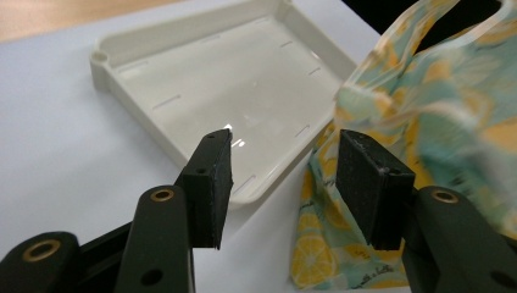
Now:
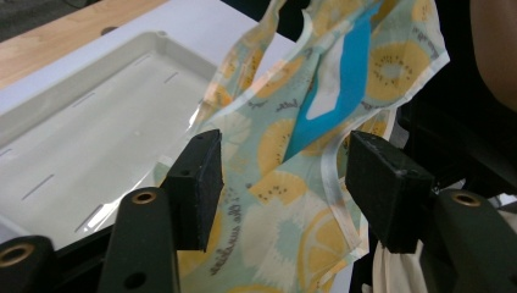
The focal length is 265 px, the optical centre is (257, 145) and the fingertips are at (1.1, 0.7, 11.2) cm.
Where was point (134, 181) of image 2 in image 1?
[248, 124]
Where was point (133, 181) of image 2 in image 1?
[247, 124]
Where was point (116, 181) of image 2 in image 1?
[231, 119]
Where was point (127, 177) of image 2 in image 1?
[242, 119]
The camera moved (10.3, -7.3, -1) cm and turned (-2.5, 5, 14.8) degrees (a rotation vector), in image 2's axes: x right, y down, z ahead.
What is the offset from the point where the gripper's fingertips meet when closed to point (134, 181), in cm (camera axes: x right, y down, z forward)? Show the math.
Match in image 1: (248, 124)
Lens distortion: small
Corrected for the turn = (248, 124) rotated by (2.5, -5, -14.8) degrees = (218, 118)
Shift in x = 218 - 134 = 84 px
Pixels from centre = 218 - 257 = -39 px
Depth = (focal length · move right - pixels from centre · move ahead) / shift = (265 · 10.3 - (-39) · (-1)) / 84 = (2729.5 - 39) / 84 = 2690.5 / 84 = 32.0 cm
Right of the camera = (x - centre x) · depth / focal length = (134 - 257) · 32.0 / 265 = -14.9 cm
Down from the camera = (y - centre y) · depth / focal length = (181 - 145) · 32.0 / 265 = 4.3 cm
From the fingertips = (right, down, depth) - fingertips = (-14.9, 4.3, 32.0) - (1.1, 0.7, 11.2) = (-16.0, 3.6, 20.8) cm
Between the fingers? no
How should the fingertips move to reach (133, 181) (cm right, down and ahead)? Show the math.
Match in image 1: (247, 124)
Lens distortion: small
Corrected for the turn = (247, 124) rotated by (2.5, -5, -14.8) degrees = (217, 119)
Shift in x = 217 - 133 = 84 px
Pixels from centre = 217 - 257 = -40 px
Depth = (focal length · move right - pixels from centre · move ahead) / shift = (265 · 10.3 - (-40) · (-1)) / 84 = (2729.5 - 40) / 84 = 2689.5 / 84 = 32.0 cm
Right of the camera = (x - centre x) · depth / focal length = (133 - 257) · 32.0 / 265 = -15.0 cm
Down from the camera = (y - centre y) · depth / focal length = (181 - 145) · 32.0 / 265 = 4.3 cm
From the fingertips = (right, down, depth) - fingertips = (-15.0, 4.3, 32.0) - (1.1, 0.7, 11.2) = (-16.1, 3.6, 20.8) cm
Between the fingers? no
